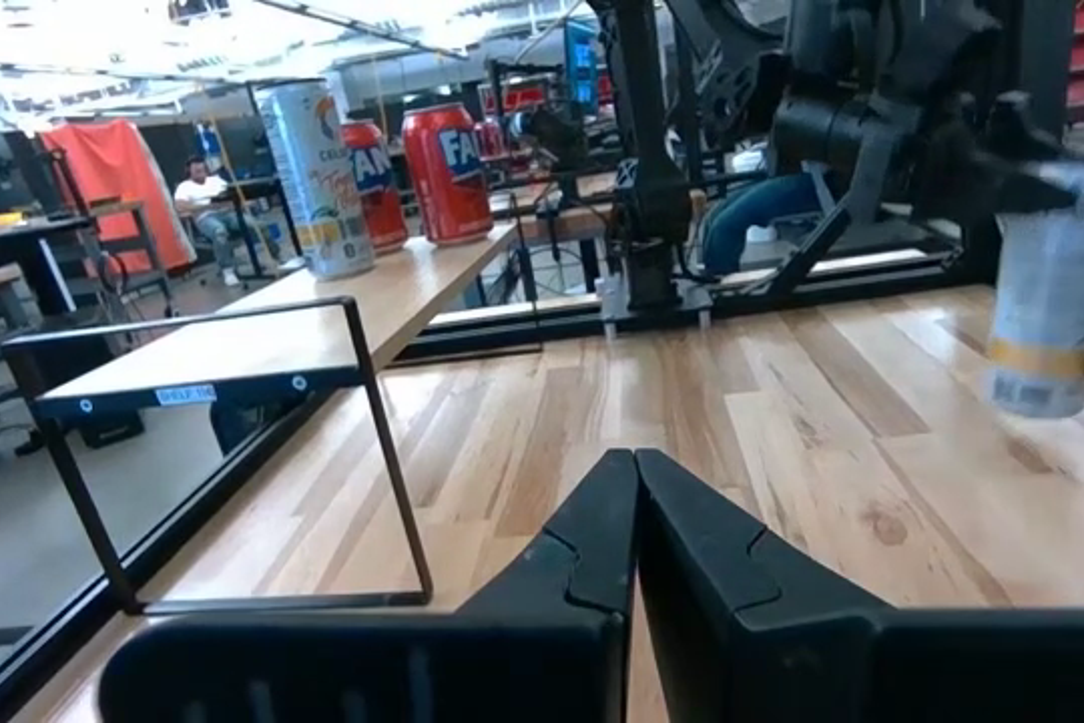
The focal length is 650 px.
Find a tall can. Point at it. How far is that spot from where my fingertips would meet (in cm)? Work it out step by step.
Where the fingertips would meet: at (638, 481), depth ~ 11.0 cm
Tall can: at (1058, 262), depth ~ 36.9 cm
Forward = object depth - fingertip depth = 36.9 - 11.0 = 25.9 cm
Right of the fingertips ~ 26.6 cm
Down from the fingertips ~ -7.9 cm
Total distance = sqrt(forward**2 + right**2 + down**2) = sqrt(25.9**2 + 26.6**2 + (-7.9)**2) = 38.0 cm
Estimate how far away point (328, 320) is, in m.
0.421
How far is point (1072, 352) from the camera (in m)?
0.384
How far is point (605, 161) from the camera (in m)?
1.930
